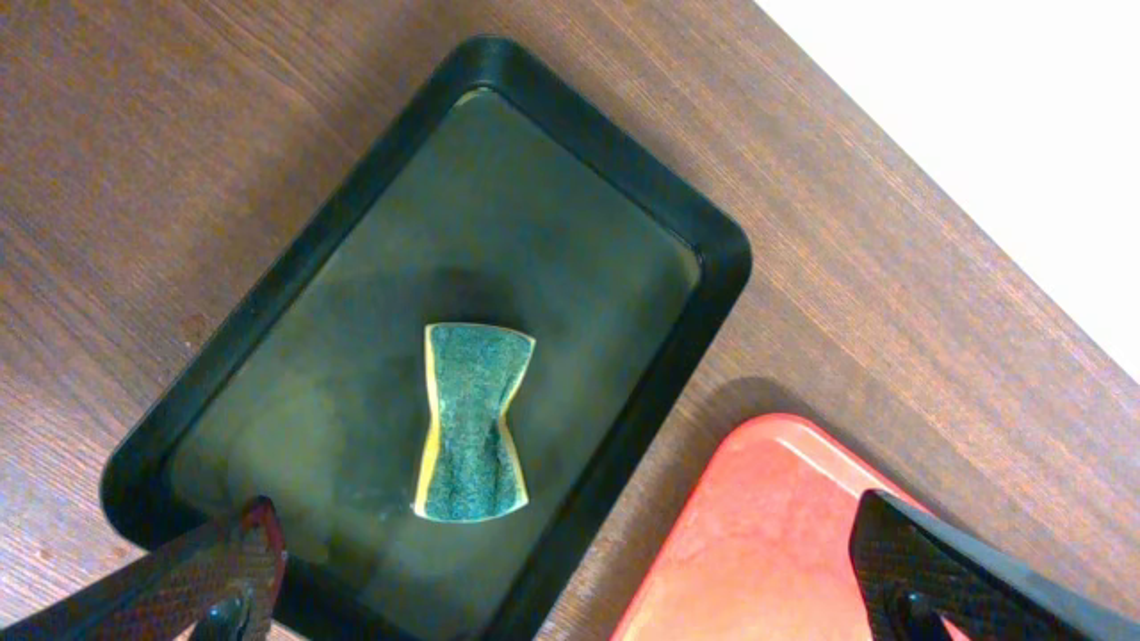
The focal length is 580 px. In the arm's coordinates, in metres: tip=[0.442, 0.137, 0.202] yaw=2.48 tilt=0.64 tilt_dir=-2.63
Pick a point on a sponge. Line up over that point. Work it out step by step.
Sponge: pixel (469, 488)
Spot straight below the gripper: (459, 440)
Gap right in the picture ≈ 0.006 m
Gap up in the picture ≈ -0.022 m
Picture right, in the arm's axes = (cos(yaw), sin(yaw)) = (cos(2.48), sin(2.48)) = (-0.789, 0.614)
Picture up, in the arm's axes = (-sin(yaw), cos(yaw)) = (-0.614, -0.789)
Move = gap right × picture right + gap up × picture up = 0.006 × (-0.789, 0.614) + (-0.022) × (-0.614, -0.789) = (0.009, 0.021) m
Target = tip + move = (0.442, 0.137) + (0.009, 0.021) = (0.451, 0.158) m
Distance to move = √(0.009² + 0.021²) = 0.023 m
Already lined up (within 0.02 m)? 0.023 ≥ 0.02, so no
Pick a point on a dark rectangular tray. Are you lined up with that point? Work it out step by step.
Dark rectangular tray: pixel (508, 221)
Spot straight below the gripper: (459, 440)
Gap right in the picture ≈ 0.026 m
Gap up in the picture ≈ 0.115 m
Picture right, in the arm's axes = (cos(yaw), sin(yaw)) = (cos(2.48), sin(2.48)) = (-0.789, 0.614)
Picture up, in the arm's axes = (-sin(yaw), cos(yaw)) = (-0.614, -0.789)
Move = gap right × picture right + gap up × picture up = 0.026 × (-0.789, 0.614) + 0.115 × (-0.614, -0.789) = (-0.091, -0.075) m
Target = tip + move = (0.442, 0.137) + (-0.091, -0.075) = (0.351, 0.062) m
Distance to move = √((-0.091)² + (-0.075)²) = 0.118 m
Lined up (within 0.02 m)? 0.118 ≥ 0.02, so no
